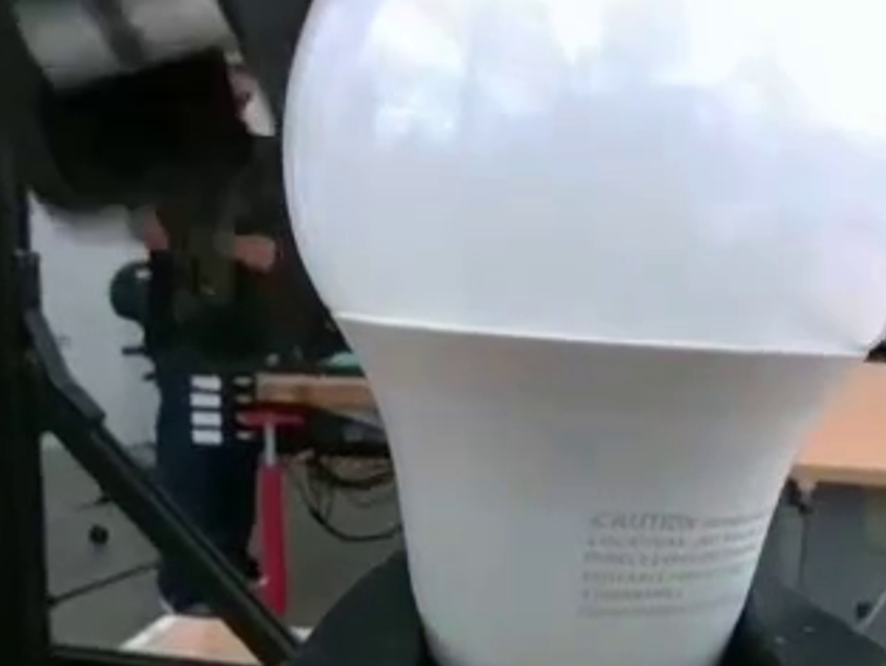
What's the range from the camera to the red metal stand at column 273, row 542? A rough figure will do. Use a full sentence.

The picture puts the red metal stand at column 273, row 542 at a depth of 80 inches.

